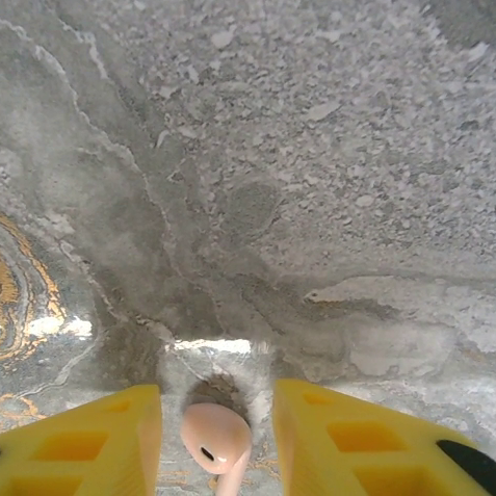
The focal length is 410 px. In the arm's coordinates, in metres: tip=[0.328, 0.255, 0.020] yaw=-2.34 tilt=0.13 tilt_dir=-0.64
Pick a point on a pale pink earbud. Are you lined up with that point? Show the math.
Pale pink earbud: pixel (216, 438)
Going straight down, the gripper lands at: (217, 384)
Error right in the image: about -0.001 m
Error up in the image: about -0.009 m
Image right, in the arm's axes = (cos(yaw), sin(yaw)) = (cos(-2.34), sin(-2.34)) = (-0.696, -0.718)
Image up, in the arm's axes = (-sin(yaw), cos(yaw)) = (0.718, -0.696)
Move = error right * image right + error up * image up = -0.001 * (-0.696, -0.718) + (-0.009) * (0.718, -0.696) = (-0.006, 0.007) m
New position = tip + move = (0.328, 0.255) + (-0.006, 0.007) = (0.322, 0.262) m
Distance to move = sqrt((-0.006)^2 + 0.007^2) = 0.009 m
Lined up (within 0.02 m)? 0.009 < 0.02, so yes
